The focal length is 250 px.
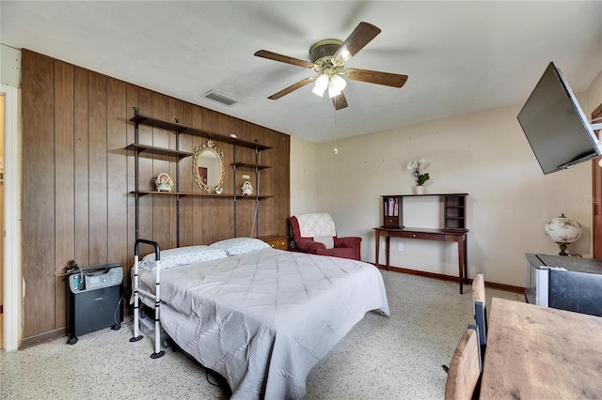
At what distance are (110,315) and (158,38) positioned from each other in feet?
8.22

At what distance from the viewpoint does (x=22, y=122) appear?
213 cm

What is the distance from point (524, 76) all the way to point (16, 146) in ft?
15.7

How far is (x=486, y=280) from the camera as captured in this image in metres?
3.59

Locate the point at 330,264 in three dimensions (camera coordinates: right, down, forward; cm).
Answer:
(30, 65, 253)

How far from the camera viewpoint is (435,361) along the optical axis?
6.35 ft

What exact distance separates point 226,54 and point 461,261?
3.67 meters

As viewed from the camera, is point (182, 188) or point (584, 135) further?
point (182, 188)

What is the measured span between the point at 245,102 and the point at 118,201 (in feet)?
6.14

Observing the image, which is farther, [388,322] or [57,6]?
[388,322]

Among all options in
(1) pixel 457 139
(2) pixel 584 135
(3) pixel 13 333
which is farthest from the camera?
(1) pixel 457 139

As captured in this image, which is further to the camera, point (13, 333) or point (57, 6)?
point (13, 333)

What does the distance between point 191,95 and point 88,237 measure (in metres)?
1.89

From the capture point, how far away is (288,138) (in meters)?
4.81

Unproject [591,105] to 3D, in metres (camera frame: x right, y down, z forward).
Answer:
(3.17, -1.03, 2.75)

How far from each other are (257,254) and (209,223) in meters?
0.93

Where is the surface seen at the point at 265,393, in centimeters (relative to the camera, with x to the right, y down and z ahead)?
(-18, 101, 131)

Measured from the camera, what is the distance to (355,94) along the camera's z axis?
119 inches

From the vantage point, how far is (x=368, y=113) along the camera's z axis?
3.64m

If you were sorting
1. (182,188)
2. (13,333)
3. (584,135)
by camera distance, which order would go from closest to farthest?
(584,135)
(13,333)
(182,188)

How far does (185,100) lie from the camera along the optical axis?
3.21 metres

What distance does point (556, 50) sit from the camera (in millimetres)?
2119

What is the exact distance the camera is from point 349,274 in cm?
221
